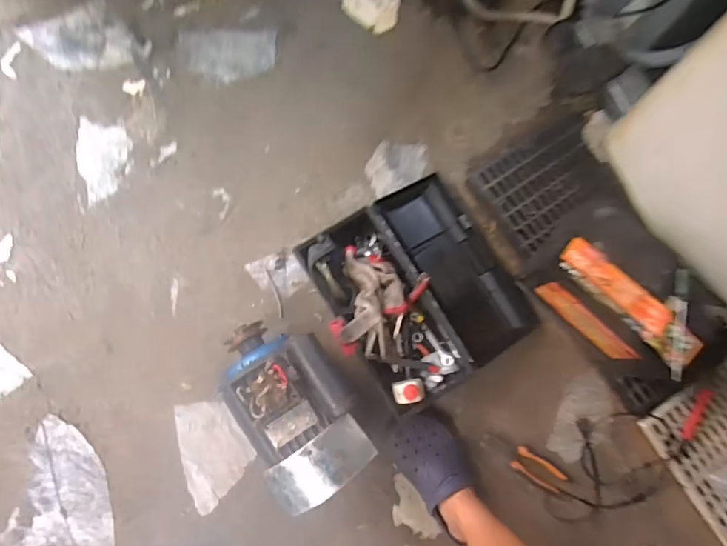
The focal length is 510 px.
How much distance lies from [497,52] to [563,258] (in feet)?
1.796

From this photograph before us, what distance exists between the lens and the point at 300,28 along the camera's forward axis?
1.147m

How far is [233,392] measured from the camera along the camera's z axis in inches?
32.67

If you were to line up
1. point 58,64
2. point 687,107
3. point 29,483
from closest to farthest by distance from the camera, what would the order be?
point 687,107
point 29,483
point 58,64

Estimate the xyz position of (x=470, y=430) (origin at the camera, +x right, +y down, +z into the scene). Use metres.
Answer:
(0.216, 0.315, 0.979)

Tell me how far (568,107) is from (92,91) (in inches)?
38.64

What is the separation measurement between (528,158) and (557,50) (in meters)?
0.251

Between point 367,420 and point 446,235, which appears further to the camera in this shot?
point 446,235

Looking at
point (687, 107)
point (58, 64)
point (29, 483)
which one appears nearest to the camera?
point (687, 107)

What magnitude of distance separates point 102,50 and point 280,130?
1.280 ft

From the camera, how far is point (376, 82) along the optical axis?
1.129 meters

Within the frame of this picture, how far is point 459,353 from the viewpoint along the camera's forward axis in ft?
3.106

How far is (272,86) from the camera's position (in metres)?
1.114

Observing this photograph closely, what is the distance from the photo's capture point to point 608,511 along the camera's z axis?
95.7 cm

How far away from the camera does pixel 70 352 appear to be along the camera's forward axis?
3.353 feet

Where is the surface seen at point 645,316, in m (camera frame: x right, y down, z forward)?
(0.468, 0.073, 0.793)

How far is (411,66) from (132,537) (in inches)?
43.34

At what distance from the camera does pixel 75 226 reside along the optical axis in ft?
3.489

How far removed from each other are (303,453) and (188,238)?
1.629 feet

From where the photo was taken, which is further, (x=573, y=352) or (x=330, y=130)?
(x=330, y=130)

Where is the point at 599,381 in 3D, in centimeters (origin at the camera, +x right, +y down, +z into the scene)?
(48.1, 22.0, 97.8)

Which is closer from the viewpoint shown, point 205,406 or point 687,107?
point 687,107

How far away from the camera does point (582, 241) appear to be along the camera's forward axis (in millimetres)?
827
